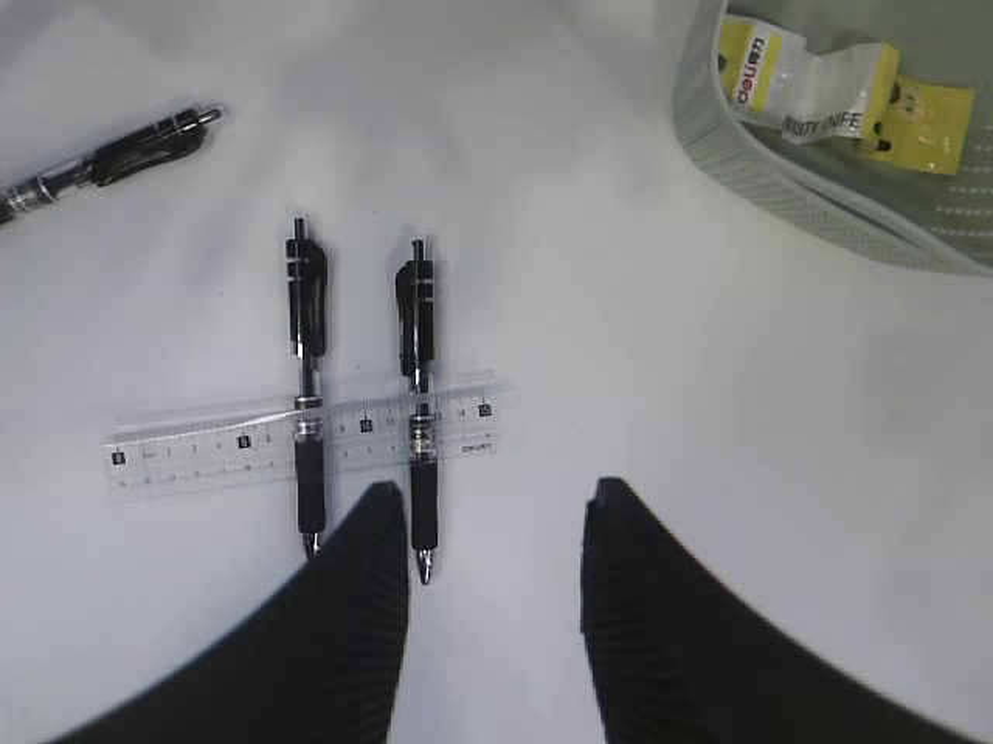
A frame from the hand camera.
- fingers to the ruler at <303, 437> forward along the tool axis: 17.6 cm
- end effector lateral offset to the ruler at <303, 437>: left by 7.6 cm
- TCP lateral offset to the basket at <775, 172>: right by 9.6 cm
- fingers to the basket at <775, 172> forward along the tool axis: 14.9 cm
